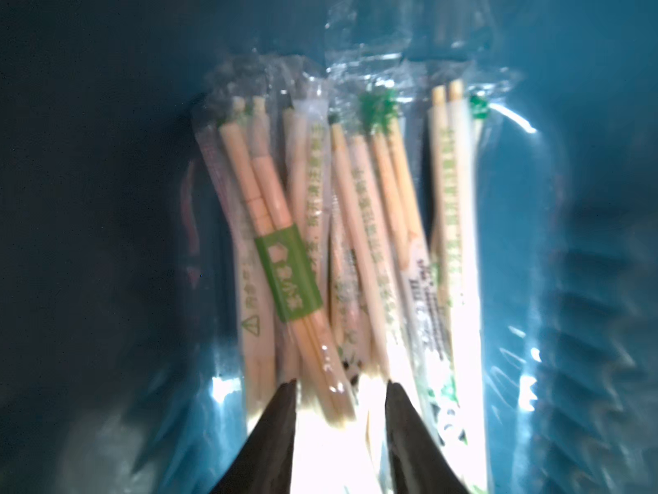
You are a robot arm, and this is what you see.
<question>Between the point at column 497, row 469 and the point at column 221, row 329, which is further from where the shot was taken?</question>
<answer>The point at column 497, row 469.</answer>
<question>Which would the camera see as farther away: the point at column 207, row 392 or the point at column 571, row 107?</question>
<answer>The point at column 207, row 392.</answer>
<question>The point at column 497, row 469 from the point at column 221, row 329, distance?</question>
<answer>About 135 millimeters.</answer>
<question>i need the depth for the point at column 309, row 344</question>
<answer>About 92 millimeters.</answer>
<question>I'm wondering how far the point at column 309, row 344 is from the point at column 207, row 392.</question>
<answer>About 47 millimeters.</answer>
